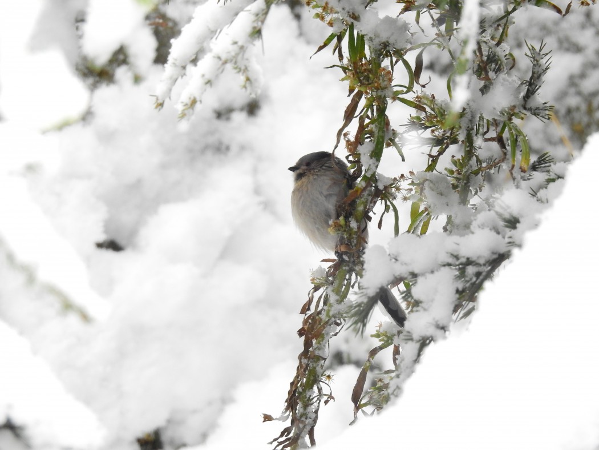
The width of the bird perched on branch is 3.4 centimeters.
The longest measurement of the bird perched on branch is around 10.2 centimeters.
From the lens, the bird perched on branch is about 37.6 centimeters away.
